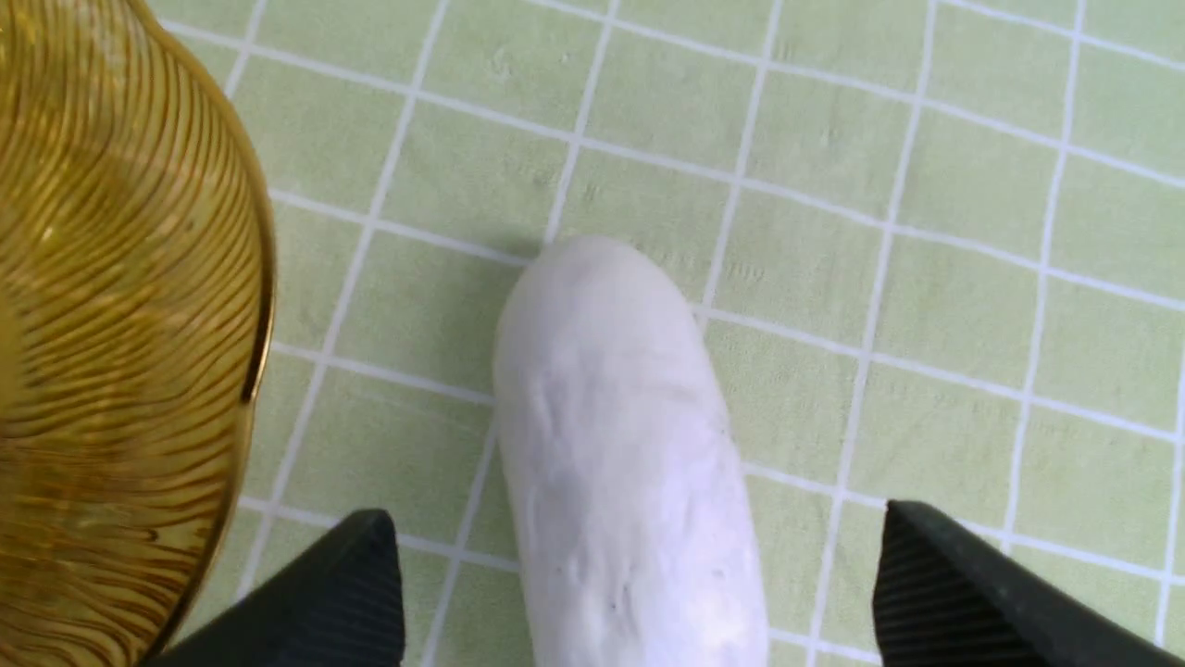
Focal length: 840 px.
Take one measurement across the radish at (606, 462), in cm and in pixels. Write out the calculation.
Actual size ~ 4.9 cm
Edge pixels: (506, 479), (732, 442)
Apparent size = sqrt((732 - 506)**2 + (479 - 442)**2) = 229 px
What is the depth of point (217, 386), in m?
0.186
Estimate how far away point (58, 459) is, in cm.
19.8
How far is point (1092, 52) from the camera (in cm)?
25.6
